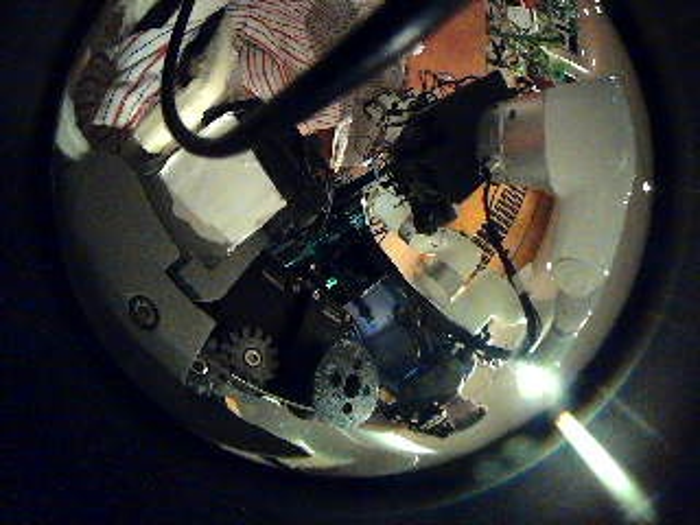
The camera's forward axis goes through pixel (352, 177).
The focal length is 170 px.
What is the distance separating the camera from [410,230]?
377 millimetres

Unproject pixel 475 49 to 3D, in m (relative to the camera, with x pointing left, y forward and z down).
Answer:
(-0.399, 0.360, -0.415)

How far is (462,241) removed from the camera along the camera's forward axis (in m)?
0.314

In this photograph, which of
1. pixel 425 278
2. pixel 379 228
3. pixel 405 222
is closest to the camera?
pixel 425 278

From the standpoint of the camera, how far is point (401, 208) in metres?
0.419

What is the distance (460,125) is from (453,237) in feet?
0.999

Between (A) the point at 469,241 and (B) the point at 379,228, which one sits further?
(B) the point at 379,228

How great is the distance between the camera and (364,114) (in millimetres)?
268

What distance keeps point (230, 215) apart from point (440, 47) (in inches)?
21.10

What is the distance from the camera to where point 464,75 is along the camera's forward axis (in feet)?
1.261

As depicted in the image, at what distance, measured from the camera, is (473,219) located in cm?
395.3

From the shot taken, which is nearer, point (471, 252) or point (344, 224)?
point (471, 252)

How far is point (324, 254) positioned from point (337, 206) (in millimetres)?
183

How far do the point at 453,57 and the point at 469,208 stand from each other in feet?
16.792

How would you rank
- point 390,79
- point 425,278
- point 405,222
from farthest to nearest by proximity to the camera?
1. point 405,222
2. point 425,278
3. point 390,79

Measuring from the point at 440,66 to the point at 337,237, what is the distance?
1.760 feet

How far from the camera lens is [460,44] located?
31.5cm

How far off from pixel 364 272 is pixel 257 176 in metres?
0.399

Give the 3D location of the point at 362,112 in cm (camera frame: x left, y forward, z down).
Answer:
(-1.6, 26.3, -10.6)

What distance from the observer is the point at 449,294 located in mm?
258

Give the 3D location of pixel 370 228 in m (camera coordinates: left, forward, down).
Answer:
(-0.061, 0.538, 0.172)

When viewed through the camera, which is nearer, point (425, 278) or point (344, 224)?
point (425, 278)

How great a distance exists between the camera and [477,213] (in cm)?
399.3
